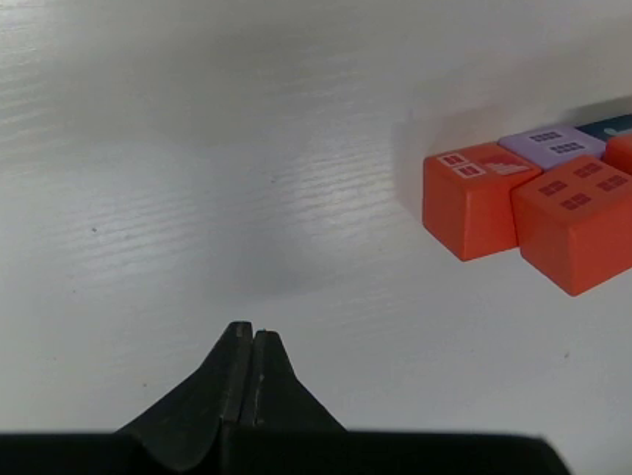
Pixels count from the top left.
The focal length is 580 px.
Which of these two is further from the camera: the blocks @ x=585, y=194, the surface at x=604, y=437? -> The surface at x=604, y=437
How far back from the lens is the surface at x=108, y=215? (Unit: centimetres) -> Approximately 18.7 centimetres
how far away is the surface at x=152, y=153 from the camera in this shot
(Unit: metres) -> Approximately 0.183 metres
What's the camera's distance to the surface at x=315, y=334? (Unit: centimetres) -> Approximately 24.0 centimetres
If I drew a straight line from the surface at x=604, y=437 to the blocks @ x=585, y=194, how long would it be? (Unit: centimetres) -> Approximately 23.1 centimetres
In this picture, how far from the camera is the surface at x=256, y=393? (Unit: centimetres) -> Approximately 9.7 centimetres
